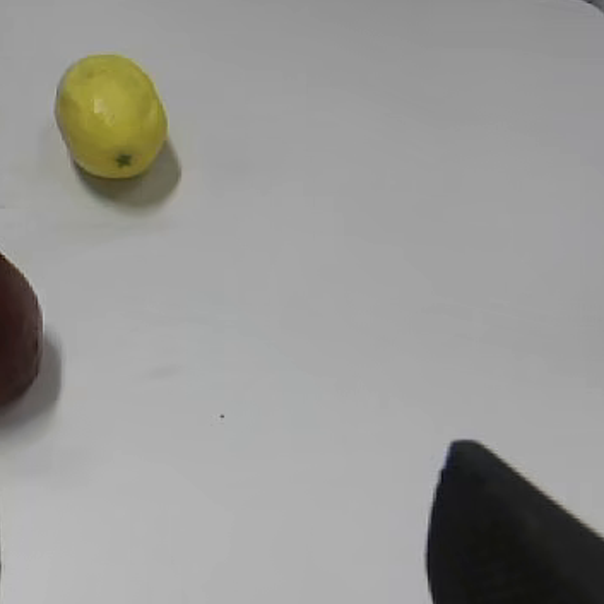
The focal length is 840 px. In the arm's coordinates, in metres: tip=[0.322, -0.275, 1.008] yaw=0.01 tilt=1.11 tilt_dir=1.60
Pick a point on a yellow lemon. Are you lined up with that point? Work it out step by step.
Yellow lemon: pixel (113, 115)
Going straight down, the gripper lands: below the picture
Gap right in the picture ≈ -0.055 m
Gap up in the picture ≈ 0.313 m
Picture right, in the arm's axes = (cos(yaw), sin(yaw)) = (cos(0.01), sin(0.01)) = (1.000, 0.010)
Picture up, in the arm's axes = (-sin(yaw), cos(yaw)) = (-0.010, 1.000)
Move = gap right × picture right + gap up × picture up = -0.055 × (1.000, 0.010) + 0.313 × (-0.010, 1.000) = (-0.058, 0.312) m
Target = tip + move = (0.322, -0.275) + (-0.058, 0.312) = (0.264, 0.037) m
Distance to move = √((-0.058)² + 0.312²) = 0.317 m
Lined up (within 0.02 m)? 0.317 ≥ 0.02, so no
